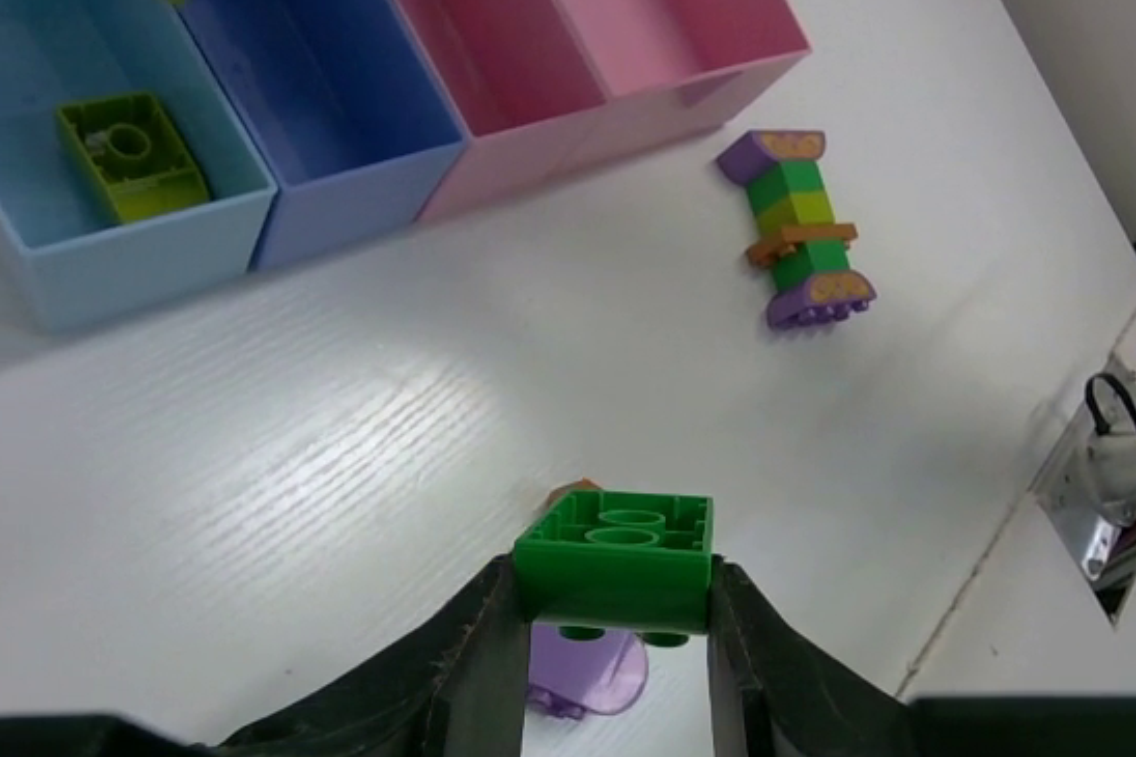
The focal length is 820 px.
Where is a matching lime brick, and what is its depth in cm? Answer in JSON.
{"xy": [133, 156], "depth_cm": 28.5}
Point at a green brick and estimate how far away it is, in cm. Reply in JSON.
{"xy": [614, 550], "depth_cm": 13.2}
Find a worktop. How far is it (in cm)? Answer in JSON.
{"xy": [295, 478], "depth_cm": 31.4}
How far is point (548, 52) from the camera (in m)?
0.354
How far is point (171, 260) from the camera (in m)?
0.268
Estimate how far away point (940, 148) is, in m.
0.611
